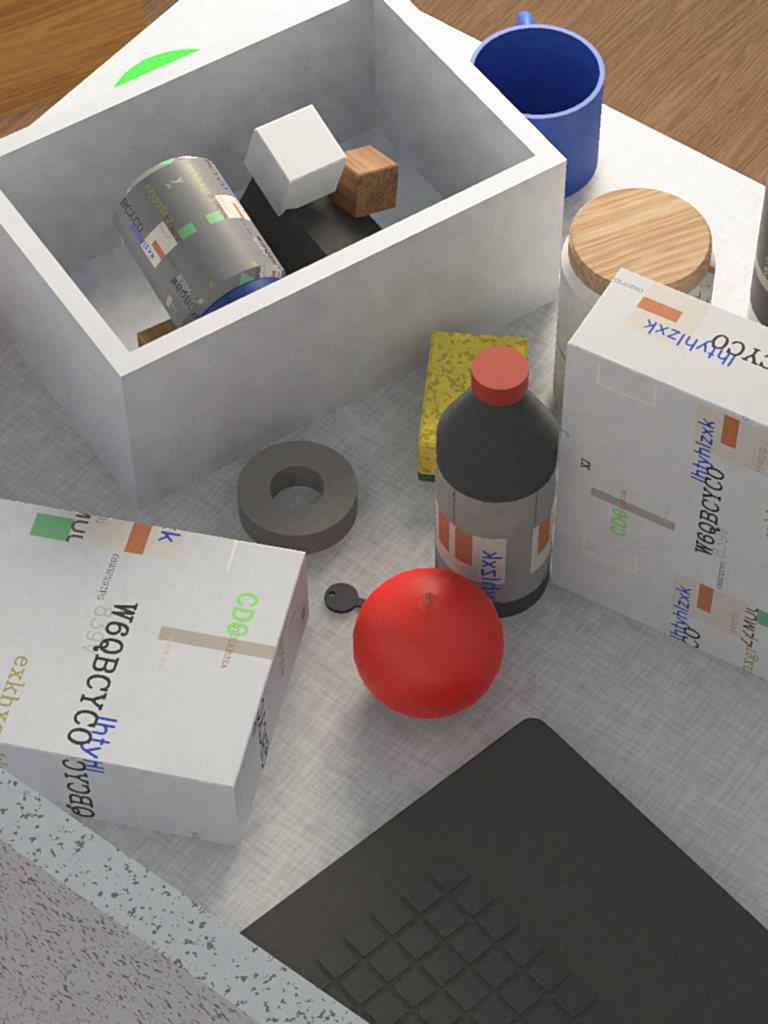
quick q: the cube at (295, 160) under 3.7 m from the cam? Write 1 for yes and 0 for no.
1

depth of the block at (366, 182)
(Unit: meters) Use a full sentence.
The distance between the lens and the block at (366, 182) is 1.58 m.

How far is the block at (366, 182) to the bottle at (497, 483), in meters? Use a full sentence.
distance from the block at (366, 182) to the bottle at (497, 483) is roughly 0.28 m

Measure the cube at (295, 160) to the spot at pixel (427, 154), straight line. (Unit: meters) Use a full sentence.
The Euclidean distance from the cube at (295, 160) to the spot at pixel (427, 154) measures 0.15 m.

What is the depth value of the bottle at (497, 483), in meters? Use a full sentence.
The estimated depth of the bottle at (497, 483) from the camera is 1.39 m.

